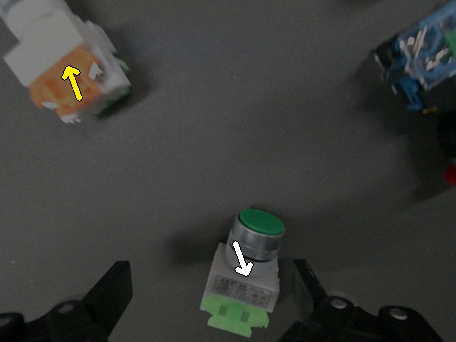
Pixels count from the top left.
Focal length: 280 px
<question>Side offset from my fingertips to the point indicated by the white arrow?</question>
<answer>Right 1.8 cm</answer>
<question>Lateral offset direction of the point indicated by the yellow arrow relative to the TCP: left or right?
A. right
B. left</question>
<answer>B</answer>
